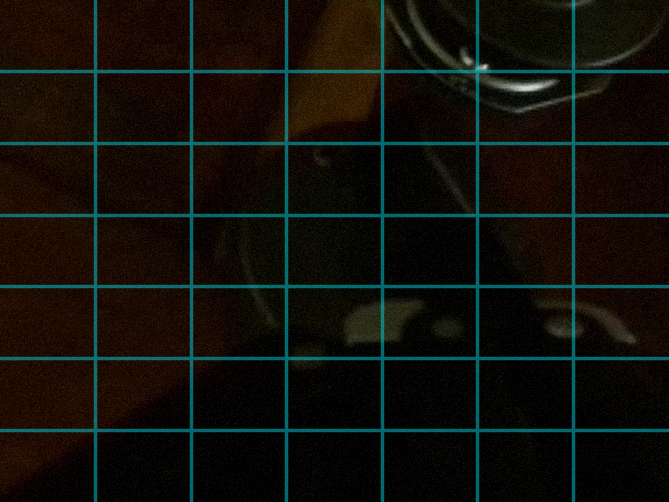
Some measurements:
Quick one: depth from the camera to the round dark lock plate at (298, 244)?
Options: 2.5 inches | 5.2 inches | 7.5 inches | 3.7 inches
7.5 inches
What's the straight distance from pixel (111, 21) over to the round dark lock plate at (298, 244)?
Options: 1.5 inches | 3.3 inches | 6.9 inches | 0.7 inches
3.3 inches
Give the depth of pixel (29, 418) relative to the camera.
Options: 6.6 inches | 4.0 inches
6.6 inches
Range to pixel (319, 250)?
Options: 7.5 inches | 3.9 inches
7.5 inches
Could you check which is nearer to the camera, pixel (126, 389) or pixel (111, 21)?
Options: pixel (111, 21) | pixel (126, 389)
pixel (126, 389)
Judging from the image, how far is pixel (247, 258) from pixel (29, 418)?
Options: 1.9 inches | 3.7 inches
1.9 inches
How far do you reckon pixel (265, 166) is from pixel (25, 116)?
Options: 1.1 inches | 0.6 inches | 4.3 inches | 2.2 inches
2.2 inches
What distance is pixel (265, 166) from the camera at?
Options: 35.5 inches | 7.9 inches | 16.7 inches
7.9 inches
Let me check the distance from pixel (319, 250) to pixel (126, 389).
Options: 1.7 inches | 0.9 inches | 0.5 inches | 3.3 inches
1.7 inches
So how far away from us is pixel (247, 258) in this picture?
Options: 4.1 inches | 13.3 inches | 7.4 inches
7.4 inches
